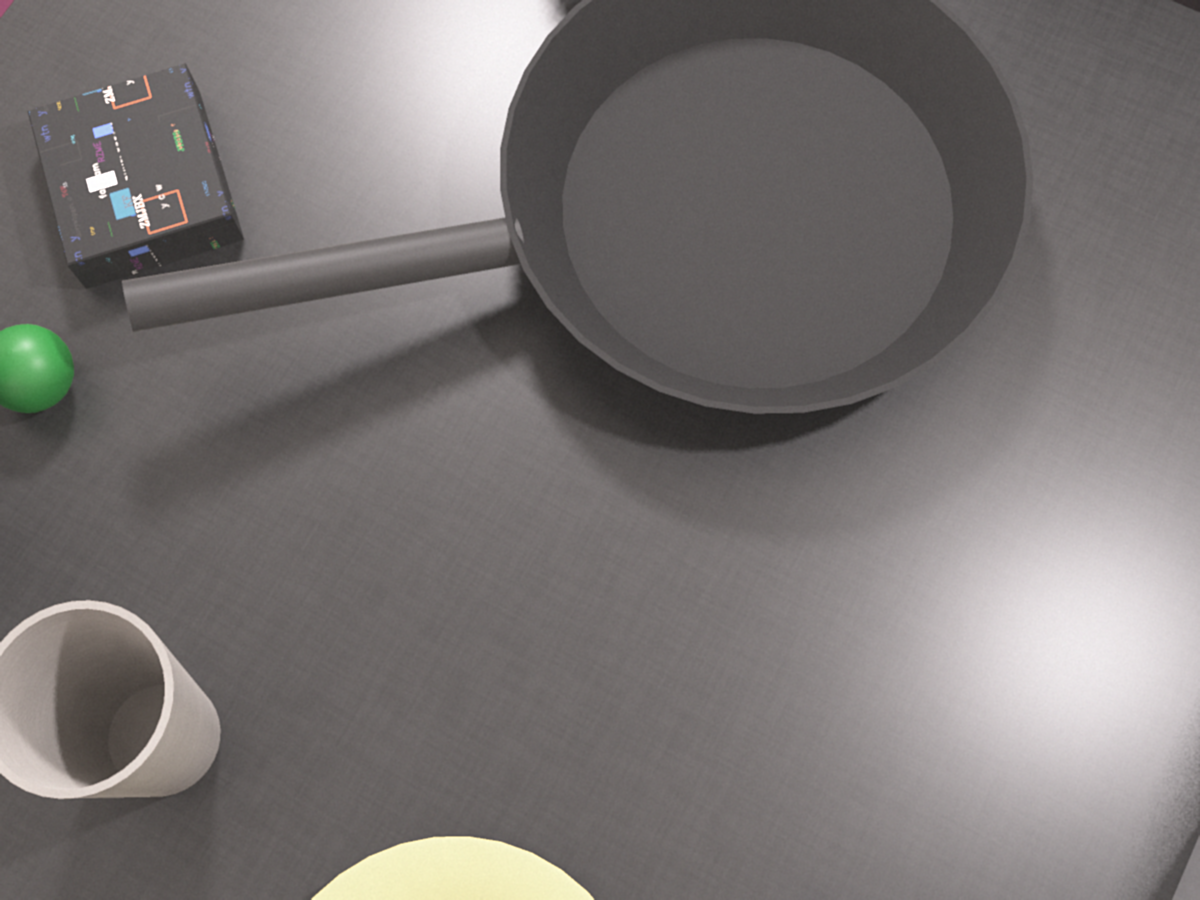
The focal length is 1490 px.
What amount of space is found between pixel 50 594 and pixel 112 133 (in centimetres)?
21.7

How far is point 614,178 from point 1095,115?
0.238 m

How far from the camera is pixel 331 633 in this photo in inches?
25.66

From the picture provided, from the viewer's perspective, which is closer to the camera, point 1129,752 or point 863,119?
point 1129,752

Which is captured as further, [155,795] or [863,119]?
[863,119]

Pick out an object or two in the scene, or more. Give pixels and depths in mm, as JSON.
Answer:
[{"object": "cup", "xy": [99, 707], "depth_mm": 623}, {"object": "pan", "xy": [722, 200], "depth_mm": 712}]

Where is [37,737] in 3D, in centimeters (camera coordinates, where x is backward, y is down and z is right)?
(-57.0, 11.0, -21.5)

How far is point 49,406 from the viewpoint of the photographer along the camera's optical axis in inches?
26.43

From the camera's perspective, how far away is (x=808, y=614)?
652mm

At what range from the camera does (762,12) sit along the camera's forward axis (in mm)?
731

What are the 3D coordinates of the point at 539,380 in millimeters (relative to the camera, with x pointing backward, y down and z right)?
(-688, -32, -28)

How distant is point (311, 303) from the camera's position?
702 mm

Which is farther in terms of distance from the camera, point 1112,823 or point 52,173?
point 52,173

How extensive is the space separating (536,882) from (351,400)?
23.2 cm

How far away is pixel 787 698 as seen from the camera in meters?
0.641

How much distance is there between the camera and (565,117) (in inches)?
28.06

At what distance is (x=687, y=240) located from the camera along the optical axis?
705mm

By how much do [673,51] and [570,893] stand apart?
403 millimetres
